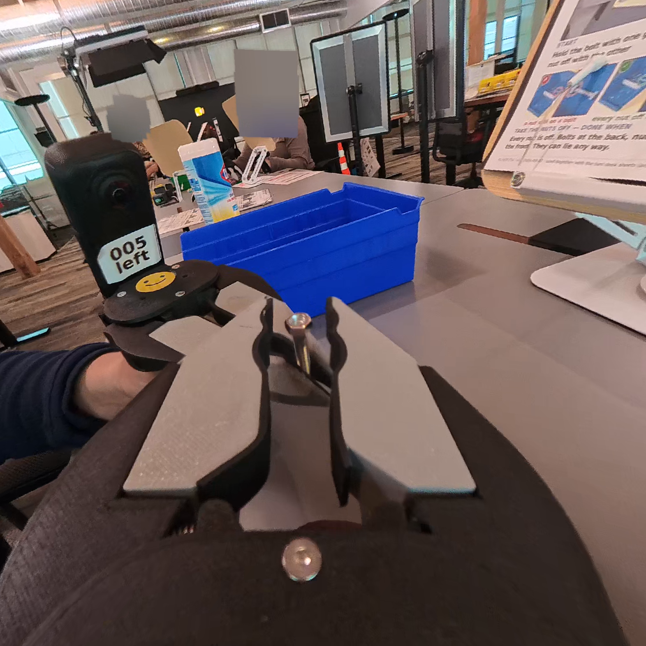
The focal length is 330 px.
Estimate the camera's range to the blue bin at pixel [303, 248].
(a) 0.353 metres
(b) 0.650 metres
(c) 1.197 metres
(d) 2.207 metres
a

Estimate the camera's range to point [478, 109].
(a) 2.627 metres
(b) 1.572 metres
a

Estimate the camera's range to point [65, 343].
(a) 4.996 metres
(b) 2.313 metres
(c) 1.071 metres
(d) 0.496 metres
b

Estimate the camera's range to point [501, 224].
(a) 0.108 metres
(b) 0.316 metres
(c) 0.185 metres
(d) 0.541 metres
d

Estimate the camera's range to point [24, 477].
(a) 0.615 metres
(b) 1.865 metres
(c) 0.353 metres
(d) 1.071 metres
c

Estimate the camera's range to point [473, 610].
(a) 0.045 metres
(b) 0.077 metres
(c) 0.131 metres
a

